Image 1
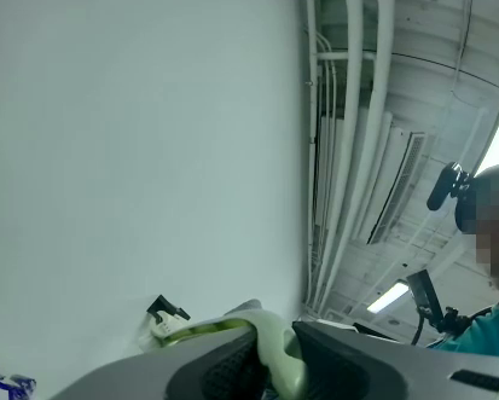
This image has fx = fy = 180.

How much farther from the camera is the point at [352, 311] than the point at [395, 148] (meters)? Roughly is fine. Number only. 1.7
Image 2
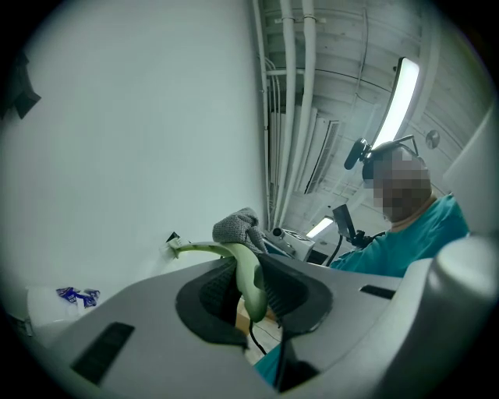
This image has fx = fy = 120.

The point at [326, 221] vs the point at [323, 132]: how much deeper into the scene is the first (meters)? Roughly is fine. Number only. 0.9
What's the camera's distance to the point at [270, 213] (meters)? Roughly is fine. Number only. 2.9
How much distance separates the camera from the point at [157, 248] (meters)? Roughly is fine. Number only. 0.6
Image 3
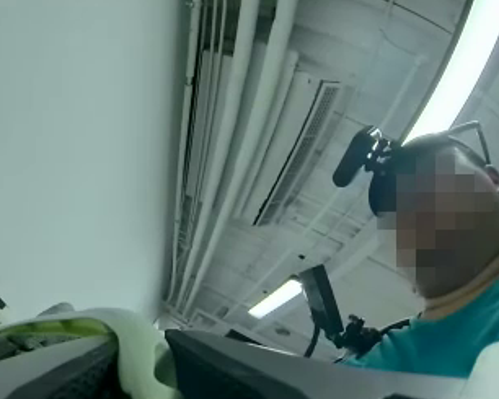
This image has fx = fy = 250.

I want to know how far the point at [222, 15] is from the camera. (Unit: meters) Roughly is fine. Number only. 1.1
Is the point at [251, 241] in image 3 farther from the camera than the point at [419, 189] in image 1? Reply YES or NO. YES
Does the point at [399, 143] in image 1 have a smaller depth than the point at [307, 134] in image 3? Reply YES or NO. YES
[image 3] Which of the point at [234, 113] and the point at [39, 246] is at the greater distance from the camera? point at [234, 113]
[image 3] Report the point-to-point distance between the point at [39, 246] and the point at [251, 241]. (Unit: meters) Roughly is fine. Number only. 2.1
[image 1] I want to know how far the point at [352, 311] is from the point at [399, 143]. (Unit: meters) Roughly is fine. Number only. 3.3
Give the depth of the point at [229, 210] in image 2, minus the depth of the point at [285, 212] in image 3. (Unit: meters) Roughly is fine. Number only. -1.0
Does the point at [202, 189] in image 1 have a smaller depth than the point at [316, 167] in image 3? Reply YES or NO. YES
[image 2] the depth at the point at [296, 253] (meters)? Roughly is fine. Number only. 0.2
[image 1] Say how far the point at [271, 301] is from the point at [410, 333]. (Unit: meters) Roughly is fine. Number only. 2.9
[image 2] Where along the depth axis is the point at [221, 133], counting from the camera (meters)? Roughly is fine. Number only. 0.8
